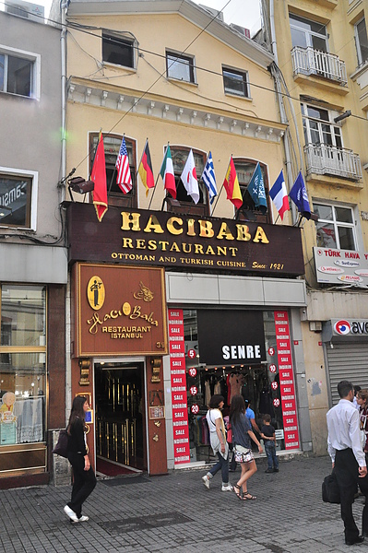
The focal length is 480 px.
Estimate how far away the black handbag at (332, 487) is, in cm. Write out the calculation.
Edges: (332, 470), (335, 504)
Physical size: about 41.2 cm
Size in pixels = sqrt((335 - 332)^2 + (504 - 470)^2) = 34 px
Distance from the camera = focal length * physical size / size in pixels = 480 * 41.2 / 34 = 581.6 cm
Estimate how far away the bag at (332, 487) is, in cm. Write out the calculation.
Edges: (332, 470), (335, 504)
Physical size: about 41.2 cm
Size in pixels = sqrt((335 - 332)^2 + (504 - 470)^2) = 34 px
Distance from the camera = focal length * physical size / size in pixels = 480 * 41.2 / 34 = 581.6 cm
